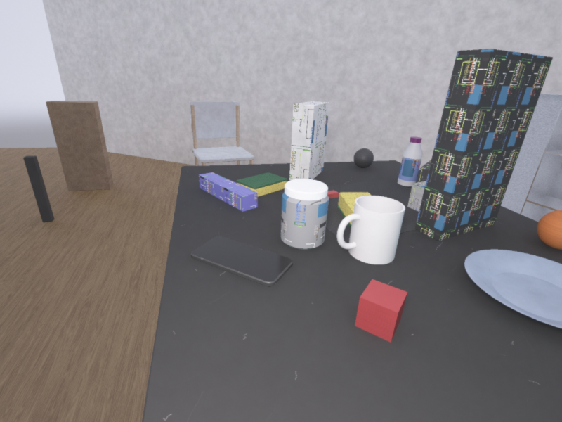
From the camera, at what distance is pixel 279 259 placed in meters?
0.484

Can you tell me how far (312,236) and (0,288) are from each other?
186.9 centimetres

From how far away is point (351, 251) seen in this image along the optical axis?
516mm

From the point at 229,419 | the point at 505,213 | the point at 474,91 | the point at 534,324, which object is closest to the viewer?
the point at 229,419

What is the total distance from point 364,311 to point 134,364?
117.8 cm

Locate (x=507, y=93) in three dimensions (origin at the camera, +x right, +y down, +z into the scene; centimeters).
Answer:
(37.6, -19.4, 50.6)

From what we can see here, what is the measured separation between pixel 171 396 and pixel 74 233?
227.9 cm

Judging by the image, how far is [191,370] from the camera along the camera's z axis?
30.5 centimetres

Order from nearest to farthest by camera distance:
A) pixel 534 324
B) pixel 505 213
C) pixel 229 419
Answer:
pixel 229 419 < pixel 534 324 < pixel 505 213

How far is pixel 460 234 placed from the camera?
0.607 meters

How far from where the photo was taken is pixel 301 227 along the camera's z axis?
1.662 ft

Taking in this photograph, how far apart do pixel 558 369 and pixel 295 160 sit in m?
0.670

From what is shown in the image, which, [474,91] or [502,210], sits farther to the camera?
[502,210]

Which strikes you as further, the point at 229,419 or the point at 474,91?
the point at 474,91

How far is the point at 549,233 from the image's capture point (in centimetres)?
55.1

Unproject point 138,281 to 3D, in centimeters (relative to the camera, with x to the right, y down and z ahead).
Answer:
(-77.9, 38.6, 166.6)

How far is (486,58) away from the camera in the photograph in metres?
0.455

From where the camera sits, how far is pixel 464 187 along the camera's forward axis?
1.800 feet

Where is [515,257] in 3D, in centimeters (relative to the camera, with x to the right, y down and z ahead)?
(38.5, 7.7, 50.0)

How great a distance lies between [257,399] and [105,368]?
118.6 cm

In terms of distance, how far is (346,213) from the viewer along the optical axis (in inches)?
25.10

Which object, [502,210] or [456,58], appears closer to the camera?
[456,58]

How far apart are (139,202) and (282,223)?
97.40 inches
